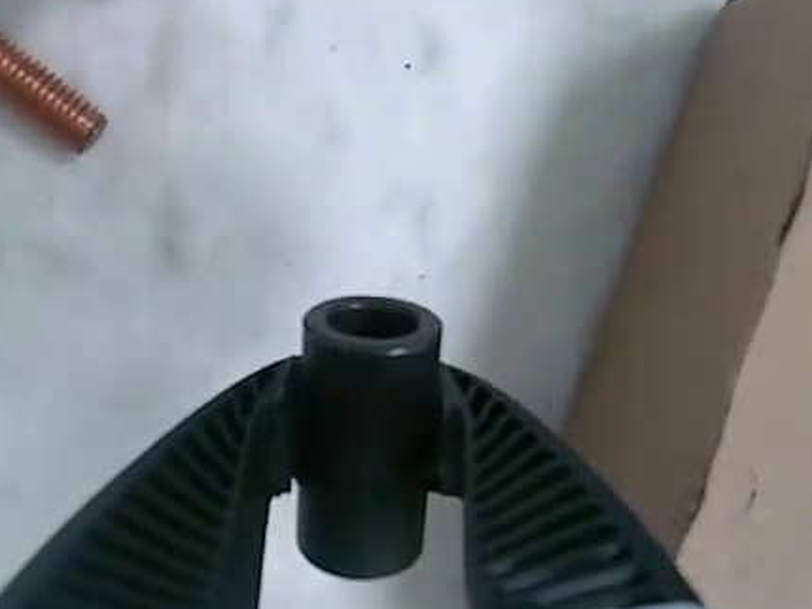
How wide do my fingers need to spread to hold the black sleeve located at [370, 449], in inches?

Around 0.8 in, I'd say.

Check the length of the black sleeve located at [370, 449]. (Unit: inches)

My estimate is 1.6 in.

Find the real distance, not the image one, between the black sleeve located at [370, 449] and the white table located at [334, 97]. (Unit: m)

approx 0.078 m

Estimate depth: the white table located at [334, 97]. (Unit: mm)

Depth: 168 mm.

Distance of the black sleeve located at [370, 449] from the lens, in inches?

Its depth is about 4.6 in.

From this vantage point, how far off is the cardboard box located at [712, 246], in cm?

It's about 15.2 cm away.

